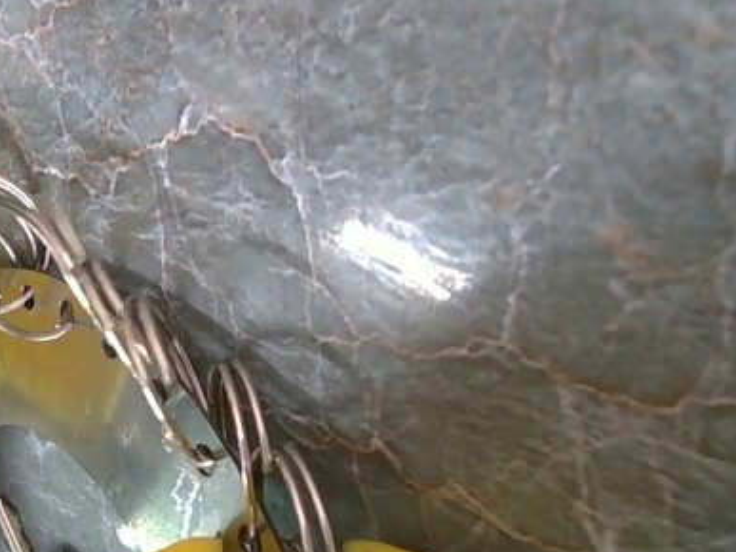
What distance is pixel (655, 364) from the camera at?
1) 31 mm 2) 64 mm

2)

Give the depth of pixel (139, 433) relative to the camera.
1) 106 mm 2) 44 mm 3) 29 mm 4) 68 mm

1)

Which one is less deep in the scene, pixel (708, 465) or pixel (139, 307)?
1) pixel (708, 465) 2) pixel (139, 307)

1)

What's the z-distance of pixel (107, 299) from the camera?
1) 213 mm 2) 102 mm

2)

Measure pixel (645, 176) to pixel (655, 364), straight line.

16 mm

